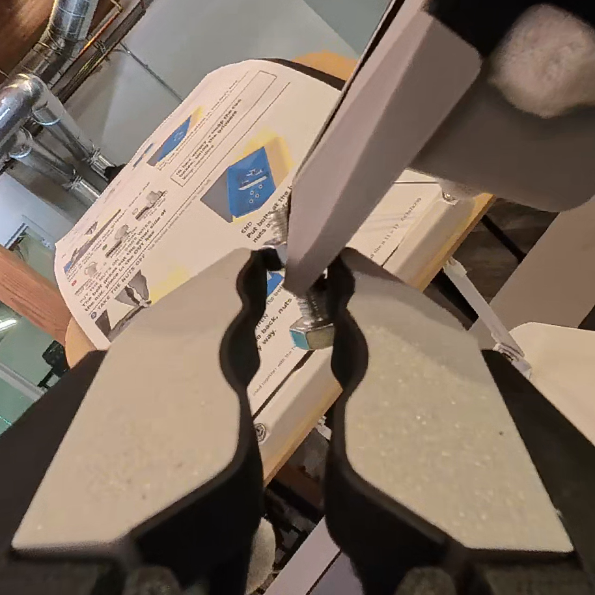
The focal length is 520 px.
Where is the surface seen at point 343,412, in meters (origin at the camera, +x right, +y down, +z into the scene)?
(0.007, 0.017, 0.080)

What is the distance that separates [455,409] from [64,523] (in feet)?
0.19

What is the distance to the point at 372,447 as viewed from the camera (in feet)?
0.24

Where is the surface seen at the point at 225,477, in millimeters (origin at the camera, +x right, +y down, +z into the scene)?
(-10, 24, 70)

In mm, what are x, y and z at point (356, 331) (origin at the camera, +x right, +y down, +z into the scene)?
(11, 6, 97)

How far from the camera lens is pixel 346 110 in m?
0.11

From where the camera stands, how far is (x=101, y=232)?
0.50 m

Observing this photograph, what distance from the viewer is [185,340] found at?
95mm

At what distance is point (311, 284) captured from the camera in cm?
12.4

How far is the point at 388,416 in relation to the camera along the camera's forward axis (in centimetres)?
8.0

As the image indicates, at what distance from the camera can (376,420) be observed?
0.259 ft

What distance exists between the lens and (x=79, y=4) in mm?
2932

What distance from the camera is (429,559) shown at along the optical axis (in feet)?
0.21
